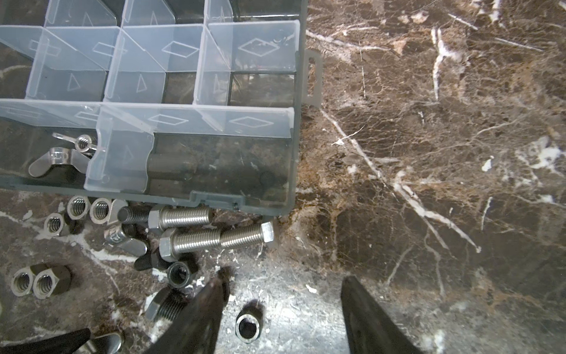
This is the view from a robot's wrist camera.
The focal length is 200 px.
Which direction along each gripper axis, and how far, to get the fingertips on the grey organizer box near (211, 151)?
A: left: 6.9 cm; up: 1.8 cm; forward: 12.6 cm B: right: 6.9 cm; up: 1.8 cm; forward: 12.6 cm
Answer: A
